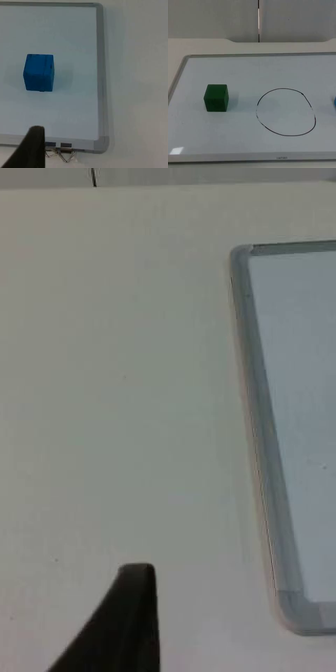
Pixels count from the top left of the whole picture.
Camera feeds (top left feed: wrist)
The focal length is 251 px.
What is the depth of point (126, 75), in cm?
49.3
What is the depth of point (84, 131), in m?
0.41
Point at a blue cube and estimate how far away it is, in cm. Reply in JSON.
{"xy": [39, 73], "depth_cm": 43.3}
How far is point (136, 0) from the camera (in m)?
0.65
